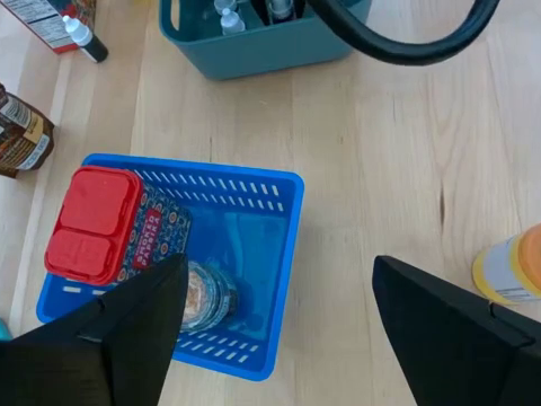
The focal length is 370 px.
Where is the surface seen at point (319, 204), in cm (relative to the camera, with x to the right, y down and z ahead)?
(3.4, 0.1, 26.2)

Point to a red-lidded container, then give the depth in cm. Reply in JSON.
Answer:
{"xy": [96, 223], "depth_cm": 19.5}

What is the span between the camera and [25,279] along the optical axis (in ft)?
0.952

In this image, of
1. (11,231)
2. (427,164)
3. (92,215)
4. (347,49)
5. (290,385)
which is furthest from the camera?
(11,231)

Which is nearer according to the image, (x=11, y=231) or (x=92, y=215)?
(x=92, y=215)

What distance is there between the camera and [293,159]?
27.6cm

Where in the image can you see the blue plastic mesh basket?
(269, 197)

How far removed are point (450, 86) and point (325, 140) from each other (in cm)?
9.6

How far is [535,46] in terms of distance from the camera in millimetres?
266

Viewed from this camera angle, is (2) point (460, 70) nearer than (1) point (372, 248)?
No

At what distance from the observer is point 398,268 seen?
96 mm

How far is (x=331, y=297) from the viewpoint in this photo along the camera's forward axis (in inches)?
9.55

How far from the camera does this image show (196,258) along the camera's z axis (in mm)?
266

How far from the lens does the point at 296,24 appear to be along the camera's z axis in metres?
0.240

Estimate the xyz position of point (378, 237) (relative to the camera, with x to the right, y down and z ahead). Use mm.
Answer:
(71, 23, 248)

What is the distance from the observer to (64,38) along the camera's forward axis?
13.22 inches

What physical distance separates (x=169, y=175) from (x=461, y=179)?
0.193 meters

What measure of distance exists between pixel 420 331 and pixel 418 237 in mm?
172

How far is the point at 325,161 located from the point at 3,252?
285mm
